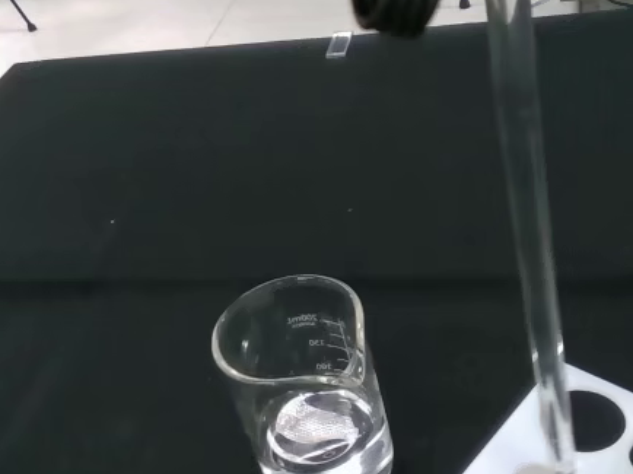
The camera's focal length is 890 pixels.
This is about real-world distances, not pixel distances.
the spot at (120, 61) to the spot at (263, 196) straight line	12.0 in
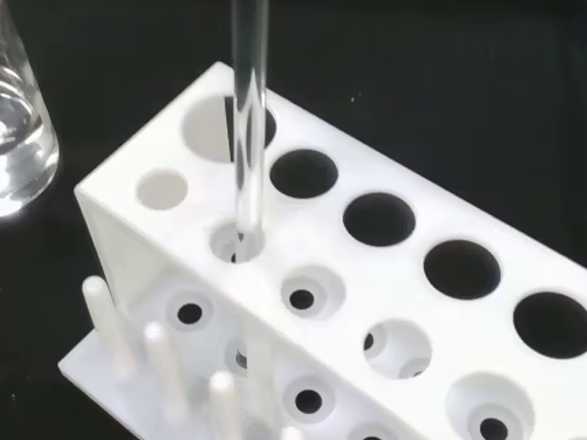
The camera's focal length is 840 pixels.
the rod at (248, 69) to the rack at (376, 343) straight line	3.8 in
